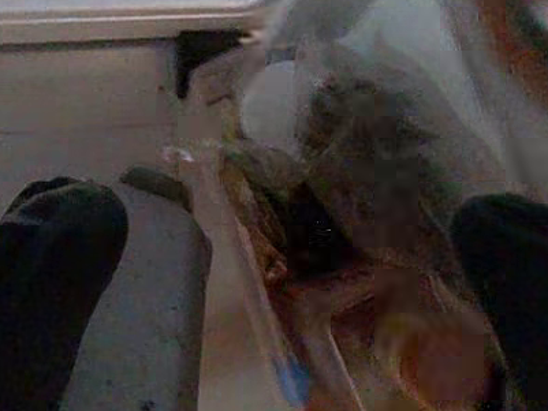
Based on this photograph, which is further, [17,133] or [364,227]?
[17,133]

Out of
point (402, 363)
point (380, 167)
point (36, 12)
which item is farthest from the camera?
point (36, 12)

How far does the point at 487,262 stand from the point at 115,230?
0.065 metres

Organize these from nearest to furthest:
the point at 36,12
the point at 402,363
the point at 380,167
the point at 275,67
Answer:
1. the point at 402,363
2. the point at 380,167
3. the point at 275,67
4. the point at 36,12

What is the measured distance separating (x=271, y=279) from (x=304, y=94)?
0.125 meters

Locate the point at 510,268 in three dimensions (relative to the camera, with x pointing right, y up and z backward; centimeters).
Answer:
(3.7, -1.0, -9.1)

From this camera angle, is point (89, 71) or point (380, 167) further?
point (89, 71)

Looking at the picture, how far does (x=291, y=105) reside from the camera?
376 mm

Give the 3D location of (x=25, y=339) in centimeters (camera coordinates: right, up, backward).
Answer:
(-3.0, -1.6, -6.8)

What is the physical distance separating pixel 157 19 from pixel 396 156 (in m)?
0.324

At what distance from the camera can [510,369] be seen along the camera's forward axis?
93mm

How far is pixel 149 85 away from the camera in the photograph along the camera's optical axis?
0.529 metres

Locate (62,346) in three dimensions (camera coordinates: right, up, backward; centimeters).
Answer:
(-3.0, -2.0, -7.9)

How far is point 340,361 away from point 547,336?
0.200 m

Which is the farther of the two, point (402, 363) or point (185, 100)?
point (185, 100)

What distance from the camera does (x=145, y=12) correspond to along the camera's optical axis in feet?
1.684

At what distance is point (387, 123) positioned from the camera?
0.309 metres

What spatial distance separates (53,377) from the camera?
0.253 ft

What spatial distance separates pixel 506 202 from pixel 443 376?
0.146 metres

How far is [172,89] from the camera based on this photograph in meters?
0.534

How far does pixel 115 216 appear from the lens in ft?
0.327

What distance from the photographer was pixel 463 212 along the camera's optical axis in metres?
0.104

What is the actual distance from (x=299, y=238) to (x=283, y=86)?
0.106m
